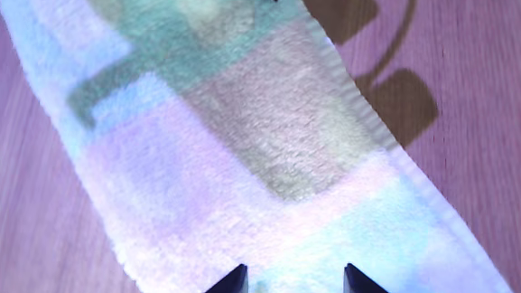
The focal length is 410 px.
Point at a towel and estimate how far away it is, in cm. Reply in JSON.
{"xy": [265, 153], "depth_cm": 17.0}
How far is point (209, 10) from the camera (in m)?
0.178
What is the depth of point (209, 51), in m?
0.175
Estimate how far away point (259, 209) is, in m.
0.167
